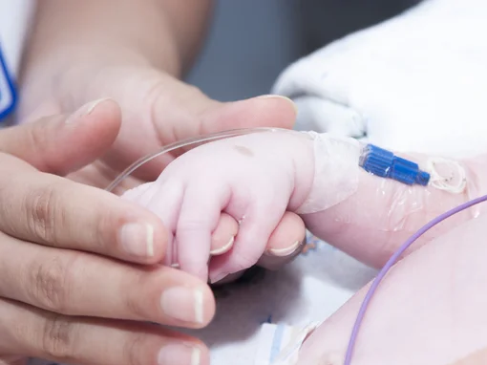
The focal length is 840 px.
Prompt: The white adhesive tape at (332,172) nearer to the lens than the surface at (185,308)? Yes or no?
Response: no

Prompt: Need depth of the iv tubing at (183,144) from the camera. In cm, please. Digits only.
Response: 28.1

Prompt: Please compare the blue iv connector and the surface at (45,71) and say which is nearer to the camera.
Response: blue iv connector

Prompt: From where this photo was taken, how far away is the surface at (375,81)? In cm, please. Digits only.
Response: 32.4

